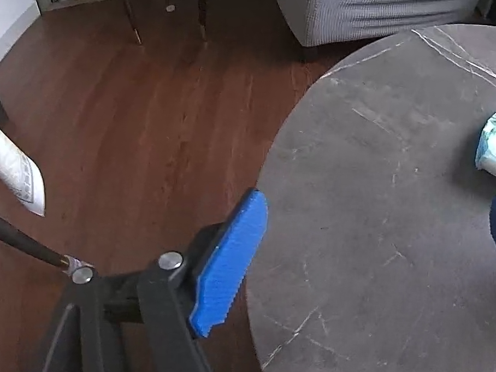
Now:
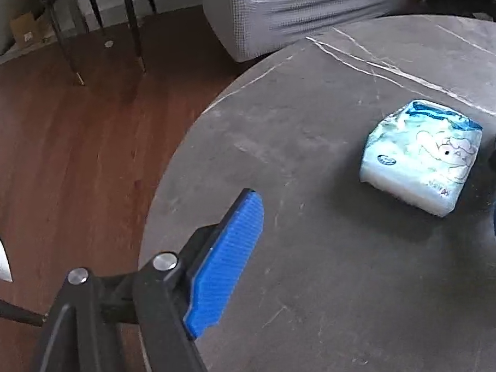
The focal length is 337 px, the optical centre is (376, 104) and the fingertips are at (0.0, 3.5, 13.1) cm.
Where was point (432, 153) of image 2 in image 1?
out of view
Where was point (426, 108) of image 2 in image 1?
out of view
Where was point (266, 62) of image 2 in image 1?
[376, 45]
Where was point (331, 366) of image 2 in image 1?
[434, 308]
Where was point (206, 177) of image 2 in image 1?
[326, 134]
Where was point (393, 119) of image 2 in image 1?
out of view
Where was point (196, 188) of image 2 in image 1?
[317, 142]
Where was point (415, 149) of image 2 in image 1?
out of view
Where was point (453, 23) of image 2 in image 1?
out of view
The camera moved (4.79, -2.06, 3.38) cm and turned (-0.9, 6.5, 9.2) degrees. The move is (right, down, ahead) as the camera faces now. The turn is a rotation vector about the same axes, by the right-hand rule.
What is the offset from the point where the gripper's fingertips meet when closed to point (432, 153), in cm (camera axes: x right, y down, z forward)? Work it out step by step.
Same point in image 1: out of view, so can't triangulate
Depth ≈ 19.0 cm
Right of the camera = (x - centre x) · depth / focal length = (432 - 376) · 19.0 / 337 = 3.2 cm
Down from the camera = (y - centre y) · depth / focal length = (153 - 104) · 19.0 / 337 = 2.8 cm
From the fingertips = (right, down, depth) - fingertips = (3.2, 2.8, 19.0) - (0.0, 3.5, 13.1) = (3.2, -0.7, 5.9) cm
Would the fingertips close on that exact spot? no
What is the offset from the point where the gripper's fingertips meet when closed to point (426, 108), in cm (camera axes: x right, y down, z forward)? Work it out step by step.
Same point in image 1: out of view, so can't triangulate
Depth ≈ 22.1 cm
Right of the camera = (x - centre x) · depth / focal length = (426 - 376) · 22.1 / 337 = 3.3 cm
Down from the camera = (y - centre y) · depth / focal length = (108 - 104) · 22.1 / 337 = 0.3 cm
From the fingertips = (right, down, depth) - fingertips = (3.3, 0.3, 22.1) - (0.0, 3.5, 13.1) = (3.3, -3.2, 9.0) cm
Would the fingertips close on that exact spot? no
